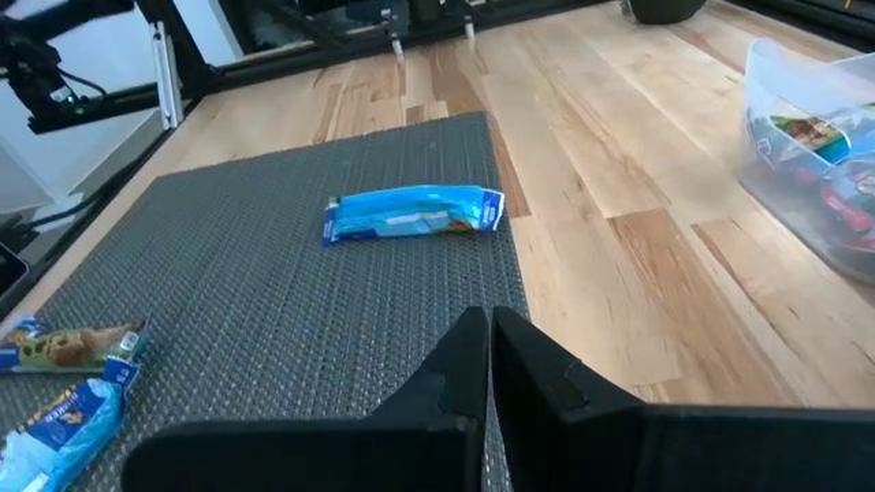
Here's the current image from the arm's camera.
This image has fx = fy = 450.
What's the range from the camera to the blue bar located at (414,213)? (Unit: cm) Roughly 30.2 cm.
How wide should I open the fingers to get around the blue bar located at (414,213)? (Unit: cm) Around 3.5 cm, I'd say.
